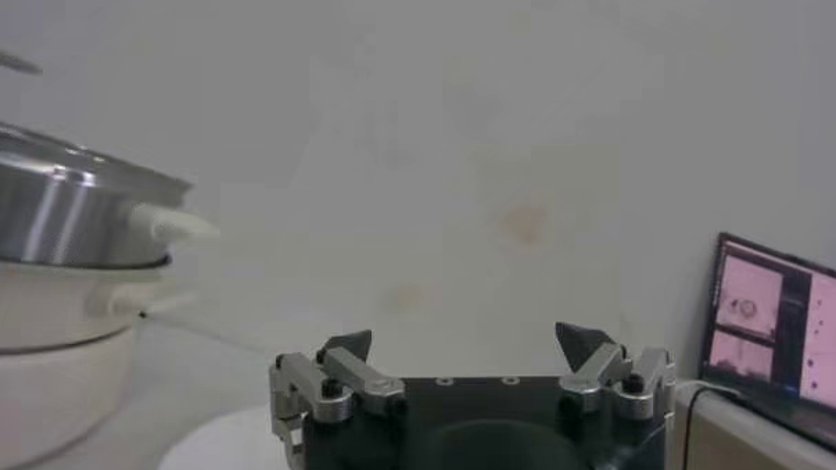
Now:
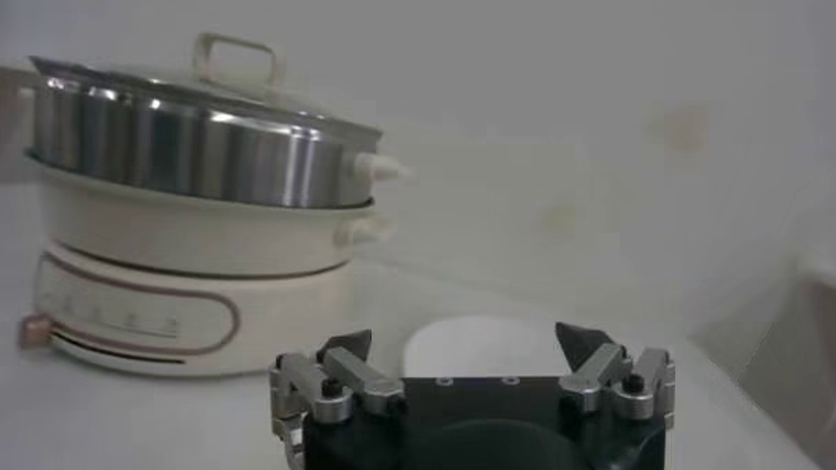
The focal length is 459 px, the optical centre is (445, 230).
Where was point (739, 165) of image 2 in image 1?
[579, 262]
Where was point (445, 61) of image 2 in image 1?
[310, 128]
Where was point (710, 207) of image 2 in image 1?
[554, 299]
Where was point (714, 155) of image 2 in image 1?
[558, 251]
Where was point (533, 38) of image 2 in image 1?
[399, 119]
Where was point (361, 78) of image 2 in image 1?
[216, 131]
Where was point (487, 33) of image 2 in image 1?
[355, 108]
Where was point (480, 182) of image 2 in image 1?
[333, 255]
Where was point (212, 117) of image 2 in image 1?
out of view
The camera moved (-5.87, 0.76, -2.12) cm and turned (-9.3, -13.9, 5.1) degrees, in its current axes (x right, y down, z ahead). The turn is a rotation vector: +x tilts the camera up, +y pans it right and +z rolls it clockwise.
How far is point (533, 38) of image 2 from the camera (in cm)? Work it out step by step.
Match in image 1: (399, 119)
Lens distortion: small
Corrected for the turn = (399, 119) rotated by (9.3, 13.9, -5.1) degrees = (498, 35)
Parallax in x = 498 - 533 = -35 px
Pixels from centre = 498 - 445 = 53 px
Depth = (focal length * move right - pixels from centre * move ahead) / parallax = (459 * (-5.87) - 53 * (-2.12)) / (-35) = (-2694.33 - (-112.36)) / (-35) = -2581.97 / (-35) = 73.8 cm
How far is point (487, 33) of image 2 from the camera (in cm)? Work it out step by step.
Match in image 1: (355, 108)
Lens distortion: small
Corrected for the turn = (355, 108) rotated by (9.3, 13.9, -5.1) degrees = (451, 31)
Parallax in x = 451 - 487 = -36 px
Pixels from centre = 451 - 445 = 6 px
Depth = (focal length * move right - pixels from centre * move ahead) / parallax = (459 * (-5.87) - 6 * (-2.12)) / (-36) = (-2694.33 - (-12.72)) / (-36) = -2681.61 / (-36) = 74.5 cm
